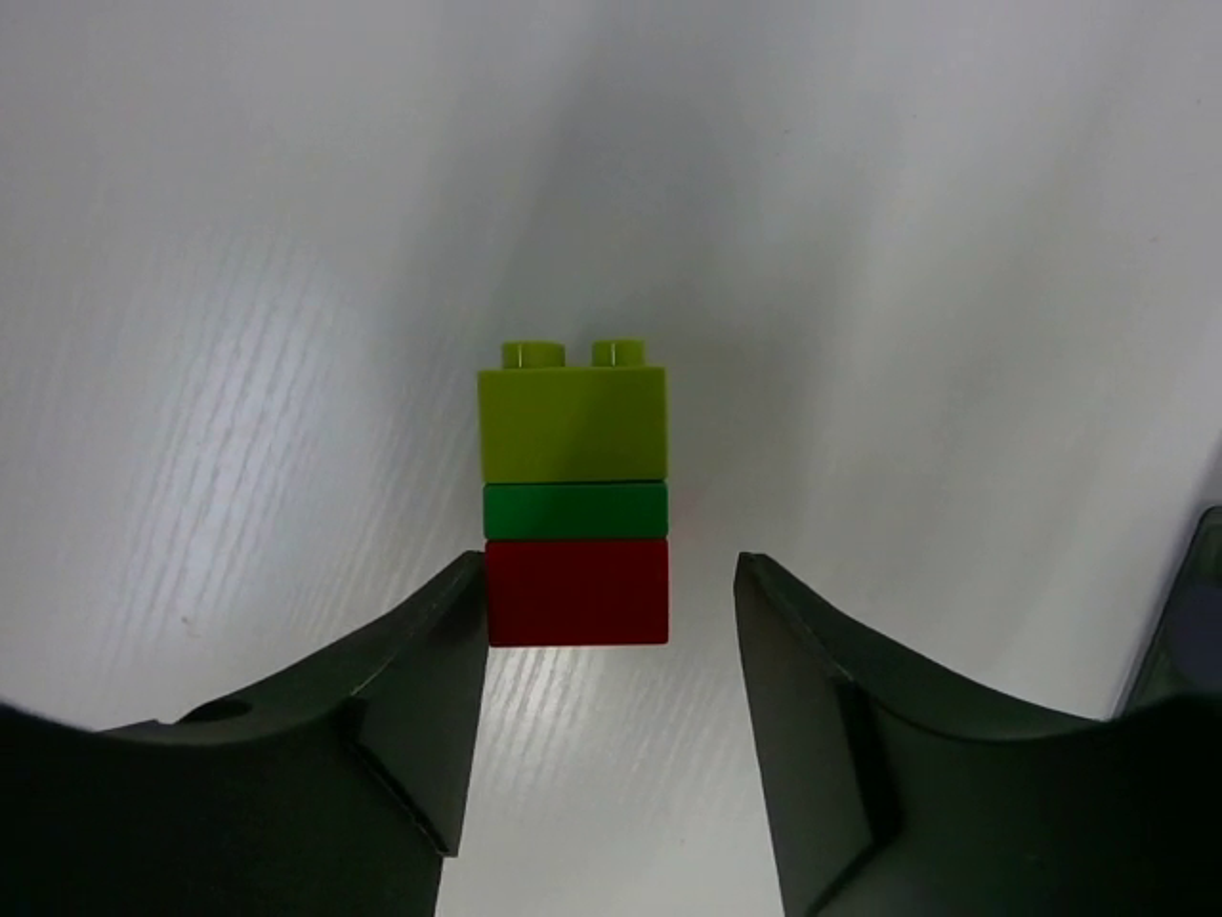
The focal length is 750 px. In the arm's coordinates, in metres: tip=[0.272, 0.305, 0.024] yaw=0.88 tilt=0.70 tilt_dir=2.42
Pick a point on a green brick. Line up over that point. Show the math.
Green brick: at (520, 511)
Where the gripper would land: (610, 576)
Gap right in the image ≈ -0.015 m
Gap up in the image ≈ 0.017 m
Image right, in the arm's axes = (cos(yaw), sin(yaw)) = (cos(0.88), sin(0.88)) = (0.637, 0.771)
Image up, in the arm's axes = (-sin(yaw), cos(yaw)) = (-0.771, 0.637)
Move = gap right × image right + gap up × image up = -0.015 × (0.637, 0.771) + 0.017 × (-0.771, 0.637) = (-0.023, -0.001) m
Target = tip + move = (0.272, 0.305) + (-0.023, -0.001) = (0.249, 0.304) m
Length of the move = √((-0.023)² + (-0.001)²) = 0.023 m
Lined up already (within 0.02 m)? 0.023 ≥ 0.02, so no
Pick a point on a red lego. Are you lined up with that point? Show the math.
Red lego: at (558, 593)
Where the gripper would land: (610, 576)
Gap right in the image ≈ -0.009 m
Gap up in the image ≈ 0.003 m
Image right, in the arm's axes = (cos(yaw), sin(yaw)) = (cos(0.88), sin(0.88)) = (0.637, 0.771)
Image up, in the arm's axes = (-sin(yaw), cos(yaw)) = (-0.771, 0.637)
Move = gap right × image right + gap up × image up = -0.009 × (0.637, 0.771) + 0.003 × (-0.771, 0.637) = (-0.008, -0.005) m
Target = tip + move = (0.272, 0.305) + (-0.008, -0.005) = (0.264, 0.300) m
Length of the move = √((-0.008)² + (-0.005)²) = 0.009 m
Lined up (within 0.02 m)? 0.009 < 0.02, so yes
